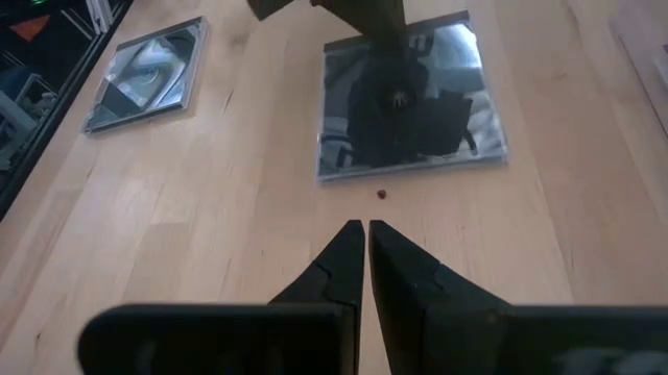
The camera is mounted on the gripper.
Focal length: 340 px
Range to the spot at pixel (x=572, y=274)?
17.1 centimeters
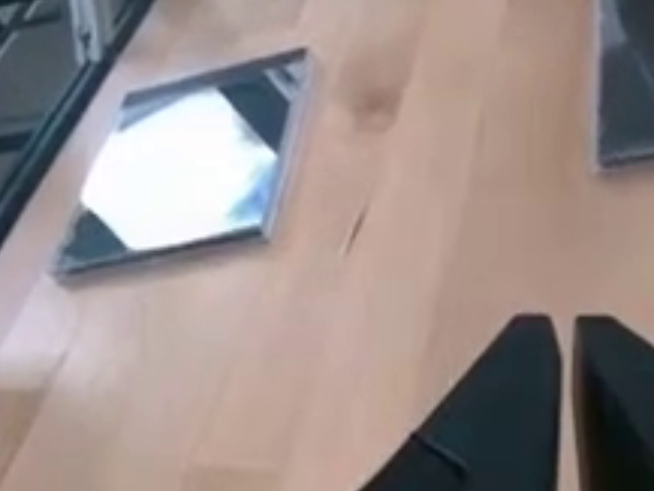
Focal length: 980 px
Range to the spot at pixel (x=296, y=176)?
51.1 centimeters
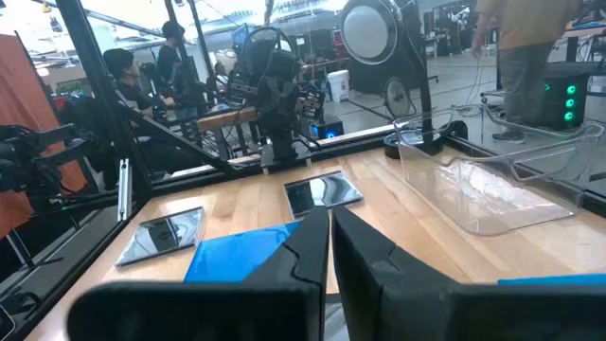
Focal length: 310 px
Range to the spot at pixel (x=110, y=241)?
58.2 centimeters
